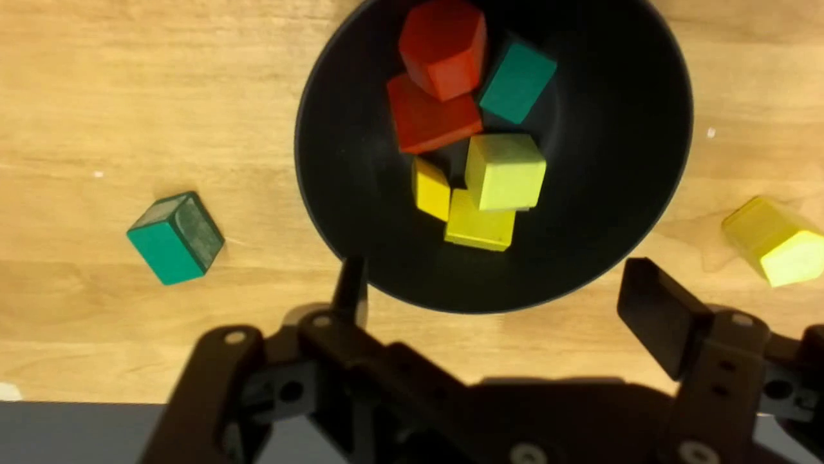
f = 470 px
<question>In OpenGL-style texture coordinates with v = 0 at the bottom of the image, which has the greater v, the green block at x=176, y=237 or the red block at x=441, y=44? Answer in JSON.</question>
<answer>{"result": "the red block"}</answer>
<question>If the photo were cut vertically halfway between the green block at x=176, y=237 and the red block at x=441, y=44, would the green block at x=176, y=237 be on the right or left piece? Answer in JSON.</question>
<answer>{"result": "left"}</answer>
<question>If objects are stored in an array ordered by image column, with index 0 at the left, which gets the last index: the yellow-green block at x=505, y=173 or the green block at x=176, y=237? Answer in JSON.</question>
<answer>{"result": "the yellow-green block"}</answer>
